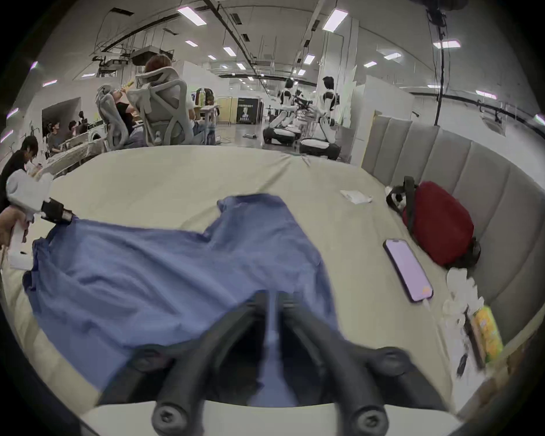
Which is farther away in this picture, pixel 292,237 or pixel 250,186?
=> pixel 250,186
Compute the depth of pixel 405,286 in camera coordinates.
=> approx. 8.8 in
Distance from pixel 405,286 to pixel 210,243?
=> approx. 14.3 in
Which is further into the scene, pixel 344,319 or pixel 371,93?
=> pixel 371,93
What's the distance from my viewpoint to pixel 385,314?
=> approx. 7.3 in
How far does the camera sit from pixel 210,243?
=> approx. 10.2 in
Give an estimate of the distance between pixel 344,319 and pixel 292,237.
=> approx. 6.2 in
